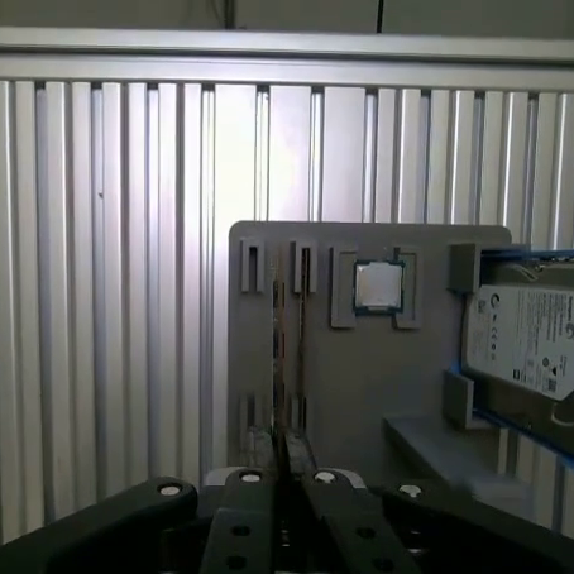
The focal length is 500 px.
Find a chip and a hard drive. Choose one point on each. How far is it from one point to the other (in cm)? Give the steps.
Chip: at (378, 286), depth ≈ 34.7 cm
Hard drive: at (543, 343), depth ≈ 27.2 cm
Gap across the image ≈ 7.8 cm
Depth gap = 34.7 − 27.2 = 7.5 cm
Total distance = √(gap across the image² + depth gap²) = √(7.8² + 7.5²) = 10.8 cm
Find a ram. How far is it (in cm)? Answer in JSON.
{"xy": [283, 367], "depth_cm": 35.9}
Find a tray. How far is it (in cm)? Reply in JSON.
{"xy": [366, 381], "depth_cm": 36.4}
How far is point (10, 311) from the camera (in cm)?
36.2
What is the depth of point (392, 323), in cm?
35.9
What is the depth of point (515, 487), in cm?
23.5
